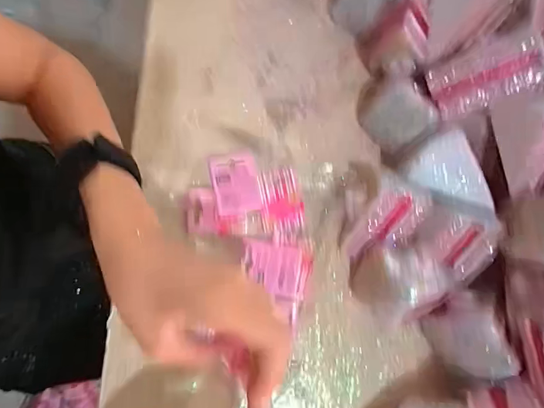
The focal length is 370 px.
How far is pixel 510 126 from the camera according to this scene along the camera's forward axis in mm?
339

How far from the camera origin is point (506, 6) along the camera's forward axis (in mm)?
339

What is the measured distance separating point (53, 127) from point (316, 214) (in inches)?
10.22

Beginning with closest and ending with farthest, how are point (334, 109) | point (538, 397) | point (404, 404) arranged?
point (538, 397)
point (404, 404)
point (334, 109)

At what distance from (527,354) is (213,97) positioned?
1.198 ft

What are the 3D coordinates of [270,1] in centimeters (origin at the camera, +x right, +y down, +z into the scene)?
(-0.3, -23.5, 41.5)

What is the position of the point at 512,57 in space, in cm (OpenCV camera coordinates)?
(20.5, -12.8, 33.3)

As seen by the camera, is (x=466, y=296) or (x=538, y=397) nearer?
(x=538, y=397)

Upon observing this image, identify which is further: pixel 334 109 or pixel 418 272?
pixel 334 109

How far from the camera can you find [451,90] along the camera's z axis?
1.178 ft

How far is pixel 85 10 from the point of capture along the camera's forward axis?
123.1 cm

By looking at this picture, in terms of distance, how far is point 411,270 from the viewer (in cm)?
33.2

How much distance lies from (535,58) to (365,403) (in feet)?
1.111

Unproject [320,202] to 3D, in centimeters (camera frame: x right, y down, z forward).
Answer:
(4.7, -0.3, 37.9)

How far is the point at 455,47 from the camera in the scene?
359 millimetres

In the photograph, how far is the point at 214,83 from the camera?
1.273 feet

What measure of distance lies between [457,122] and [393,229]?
0.117m

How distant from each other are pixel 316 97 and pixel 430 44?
0.117m

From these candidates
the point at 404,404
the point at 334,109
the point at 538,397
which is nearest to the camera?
the point at 538,397

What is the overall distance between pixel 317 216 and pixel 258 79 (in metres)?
0.161

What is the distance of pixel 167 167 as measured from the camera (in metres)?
0.364

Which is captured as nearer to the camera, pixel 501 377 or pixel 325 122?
pixel 501 377

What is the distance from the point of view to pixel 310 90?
1.321ft
